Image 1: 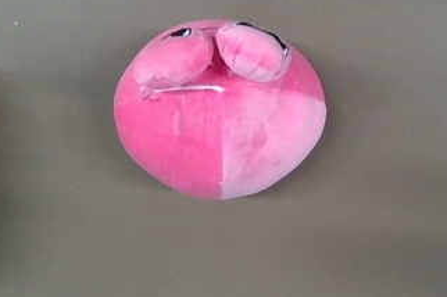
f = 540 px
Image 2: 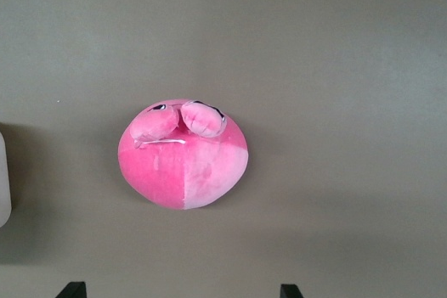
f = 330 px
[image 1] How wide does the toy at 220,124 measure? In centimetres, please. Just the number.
15.6
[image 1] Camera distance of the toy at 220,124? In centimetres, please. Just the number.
40.5
